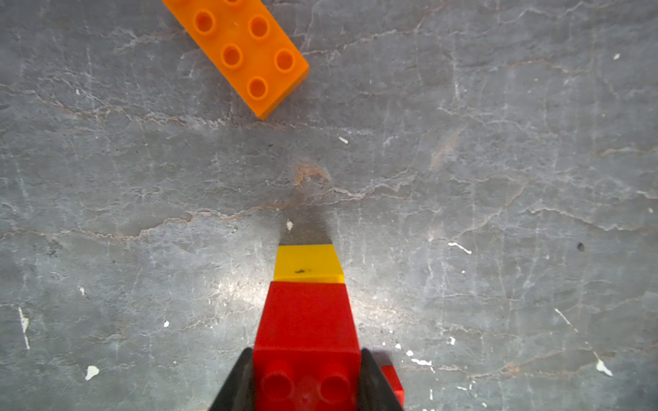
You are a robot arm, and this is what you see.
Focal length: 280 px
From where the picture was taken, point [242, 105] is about 14 cm away.
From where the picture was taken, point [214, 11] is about 11 cm away.
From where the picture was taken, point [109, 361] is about 16 cm away.
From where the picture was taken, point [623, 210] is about 18 cm away.
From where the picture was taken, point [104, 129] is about 13 cm away.
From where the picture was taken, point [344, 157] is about 15 cm away.
